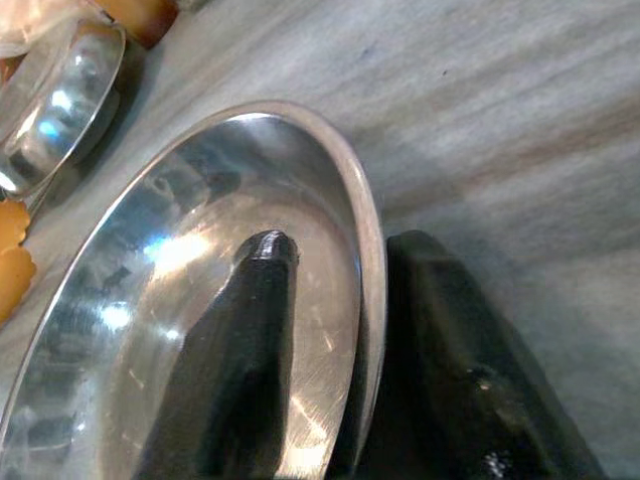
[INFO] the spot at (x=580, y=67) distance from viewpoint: 10 centimetres.
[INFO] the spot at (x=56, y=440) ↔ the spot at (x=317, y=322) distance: 12 centimetres.
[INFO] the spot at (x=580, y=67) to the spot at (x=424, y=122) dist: 4 centimetres.
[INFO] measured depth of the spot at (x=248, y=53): 23 centimetres.
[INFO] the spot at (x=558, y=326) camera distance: 8 centimetres.
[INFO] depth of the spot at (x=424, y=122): 13 centimetres.
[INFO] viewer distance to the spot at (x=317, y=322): 12 centimetres.
